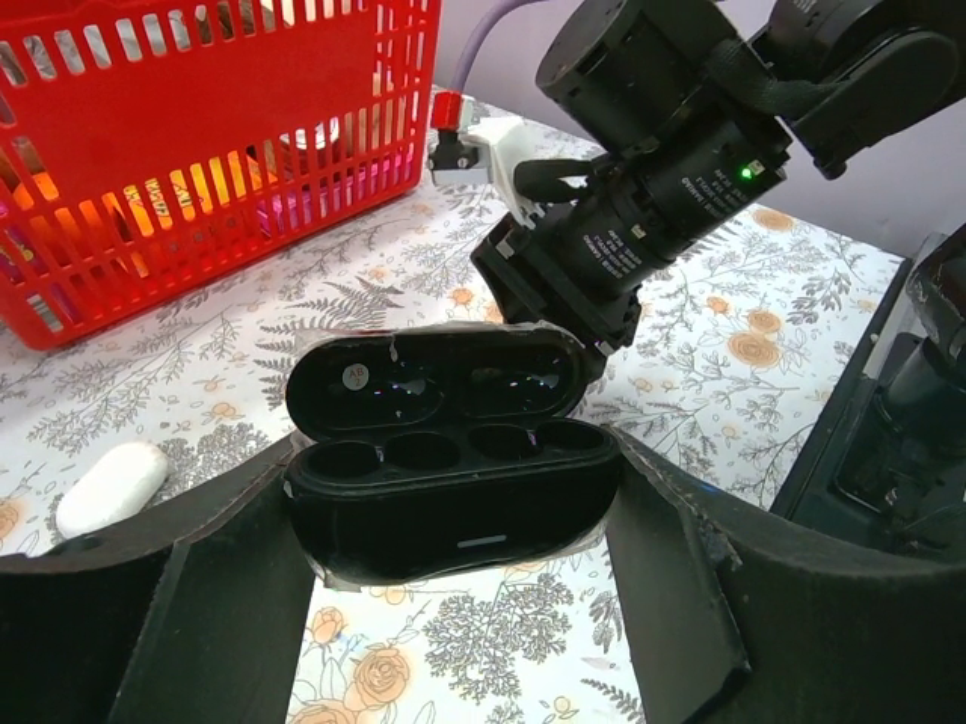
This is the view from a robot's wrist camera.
> To pick up the black oval charging case, how wide is it across?
The physical width of the black oval charging case comes out to 7 cm.
> Give me the depth of the black oval charging case.
The distance from the camera to the black oval charging case is 11 cm.
